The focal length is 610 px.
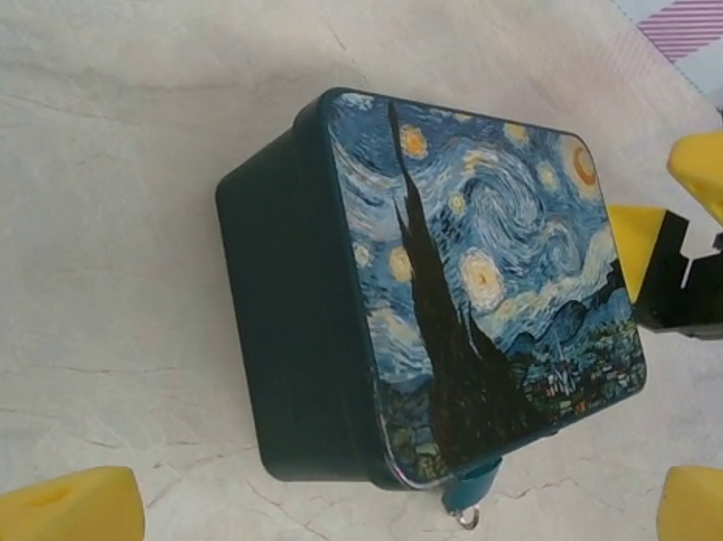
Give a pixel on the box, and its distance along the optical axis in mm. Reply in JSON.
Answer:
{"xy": [467, 316], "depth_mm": 210}

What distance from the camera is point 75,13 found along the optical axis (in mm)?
228

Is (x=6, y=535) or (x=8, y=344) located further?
(x=8, y=344)

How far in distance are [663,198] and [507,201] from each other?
1.238ft

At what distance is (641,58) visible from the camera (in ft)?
1.978

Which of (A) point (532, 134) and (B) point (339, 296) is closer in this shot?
(B) point (339, 296)

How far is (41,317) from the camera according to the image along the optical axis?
7.68 inches

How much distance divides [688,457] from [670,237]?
8.64 inches

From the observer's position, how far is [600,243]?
28.5 cm

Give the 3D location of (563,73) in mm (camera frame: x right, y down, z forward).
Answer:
(161, -157, 477)

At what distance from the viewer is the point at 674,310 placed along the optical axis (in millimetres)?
316

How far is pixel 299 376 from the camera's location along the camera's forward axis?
20.4cm

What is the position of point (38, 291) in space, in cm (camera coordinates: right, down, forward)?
(-10.1, 0.7, 19.6)

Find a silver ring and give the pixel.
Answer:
(470, 521)

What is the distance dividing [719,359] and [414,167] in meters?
0.464

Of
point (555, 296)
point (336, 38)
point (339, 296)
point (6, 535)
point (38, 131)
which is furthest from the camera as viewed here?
point (336, 38)

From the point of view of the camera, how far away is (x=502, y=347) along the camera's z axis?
0.714 feet

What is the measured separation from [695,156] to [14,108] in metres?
0.239

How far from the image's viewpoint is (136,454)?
20.2cm
